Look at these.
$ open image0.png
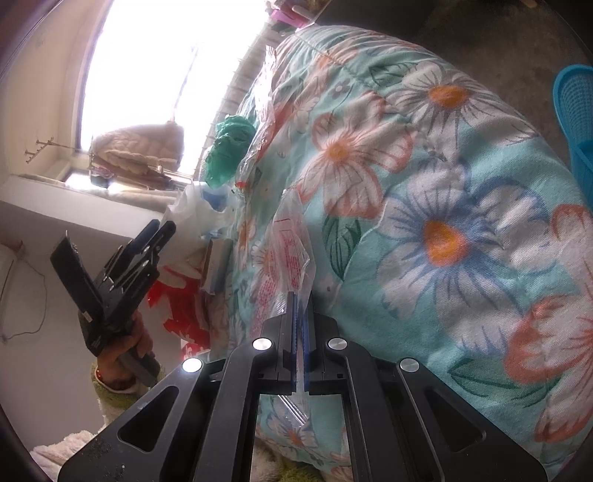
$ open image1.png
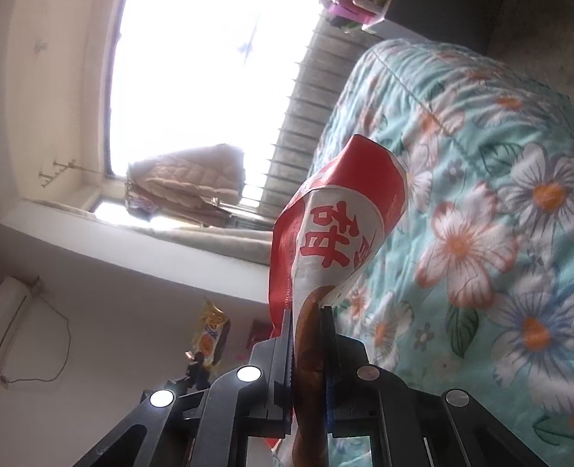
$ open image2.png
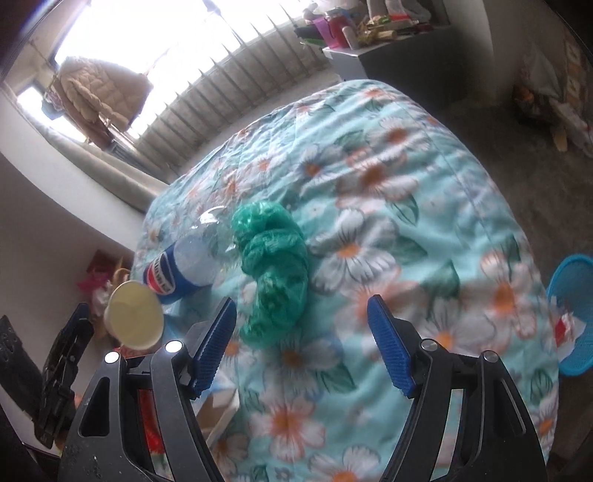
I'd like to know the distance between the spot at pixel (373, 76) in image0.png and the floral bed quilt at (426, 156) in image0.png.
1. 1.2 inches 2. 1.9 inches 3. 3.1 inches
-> 3.
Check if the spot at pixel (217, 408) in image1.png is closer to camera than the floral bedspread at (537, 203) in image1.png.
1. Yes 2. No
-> 1.
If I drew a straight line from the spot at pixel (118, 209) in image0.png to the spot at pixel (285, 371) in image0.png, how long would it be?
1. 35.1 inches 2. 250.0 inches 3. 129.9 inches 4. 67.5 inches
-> 4.
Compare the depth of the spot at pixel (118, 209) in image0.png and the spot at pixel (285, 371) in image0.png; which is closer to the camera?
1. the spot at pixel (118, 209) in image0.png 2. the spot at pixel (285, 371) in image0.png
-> 2.
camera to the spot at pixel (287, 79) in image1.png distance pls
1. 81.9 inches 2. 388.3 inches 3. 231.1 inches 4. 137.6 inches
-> 1.
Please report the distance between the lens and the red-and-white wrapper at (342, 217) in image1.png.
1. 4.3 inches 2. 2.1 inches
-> 1.
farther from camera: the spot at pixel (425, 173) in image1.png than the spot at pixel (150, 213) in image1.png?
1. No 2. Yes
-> 1.
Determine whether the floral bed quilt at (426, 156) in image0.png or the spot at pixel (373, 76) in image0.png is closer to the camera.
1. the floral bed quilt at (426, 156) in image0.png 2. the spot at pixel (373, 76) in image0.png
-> 1.
